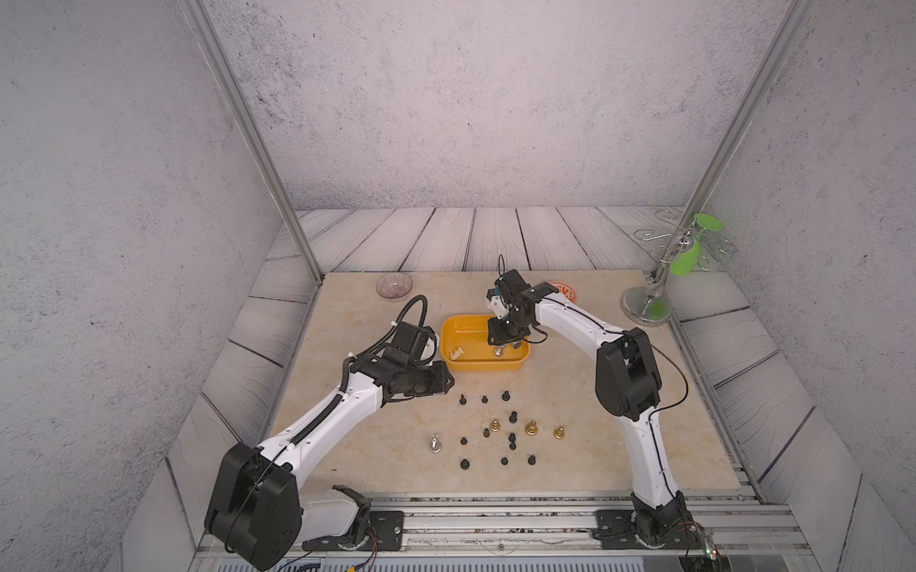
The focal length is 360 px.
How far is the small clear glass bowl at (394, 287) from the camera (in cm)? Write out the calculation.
True span ≈ 11.8 cm
Endpoints: (376, 287), (413, 287)
Apparent span = 413 - 376 = 37 px
Distance from the camera = focal length * true span / apparent span = 360 * 11.8 / 37 = 114.8 cm
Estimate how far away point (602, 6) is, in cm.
72.5
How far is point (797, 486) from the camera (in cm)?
75.3
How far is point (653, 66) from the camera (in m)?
0.803
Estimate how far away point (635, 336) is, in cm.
59.0
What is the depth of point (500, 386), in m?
0.970
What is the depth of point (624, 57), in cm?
79.1
